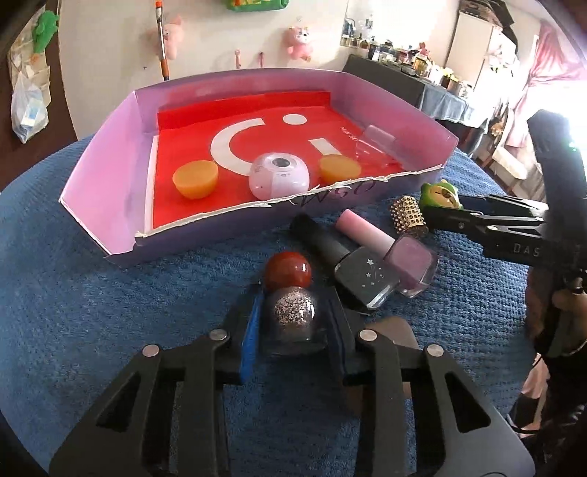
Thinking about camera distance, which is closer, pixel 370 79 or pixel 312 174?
pixel 312 174

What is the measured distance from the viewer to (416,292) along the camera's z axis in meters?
0.126

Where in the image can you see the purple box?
[106, 190]

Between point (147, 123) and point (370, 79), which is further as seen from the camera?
point (370, 79)

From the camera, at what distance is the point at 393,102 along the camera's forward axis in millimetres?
232

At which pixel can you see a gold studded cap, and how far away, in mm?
[409, 217], 155 mm

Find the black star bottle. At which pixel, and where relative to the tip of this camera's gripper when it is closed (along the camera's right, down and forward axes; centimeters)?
(361, 278), offset (3.9, -1.1, -1.2)

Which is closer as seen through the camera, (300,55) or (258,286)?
(258,286)

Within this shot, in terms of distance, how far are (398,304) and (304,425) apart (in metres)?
0.093

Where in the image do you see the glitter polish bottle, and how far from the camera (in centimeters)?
[294, 317], 10.0 centimeters

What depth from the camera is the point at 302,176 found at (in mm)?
163

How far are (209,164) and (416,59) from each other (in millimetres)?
1563

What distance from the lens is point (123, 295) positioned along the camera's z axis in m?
0.112

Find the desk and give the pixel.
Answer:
(91, 312)

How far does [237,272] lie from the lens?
0.134m

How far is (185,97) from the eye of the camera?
229 mm

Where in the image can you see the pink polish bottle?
(410, 263)

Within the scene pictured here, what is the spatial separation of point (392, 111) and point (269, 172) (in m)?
0.202

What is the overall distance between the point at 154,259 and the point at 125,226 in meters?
0.047

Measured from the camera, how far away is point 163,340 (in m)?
0.101

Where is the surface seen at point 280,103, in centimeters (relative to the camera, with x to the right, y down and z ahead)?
(-1.6, -18.7, 28.5)

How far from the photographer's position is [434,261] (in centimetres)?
13.1

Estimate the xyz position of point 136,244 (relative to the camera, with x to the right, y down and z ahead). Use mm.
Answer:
(-82, 5, 99)
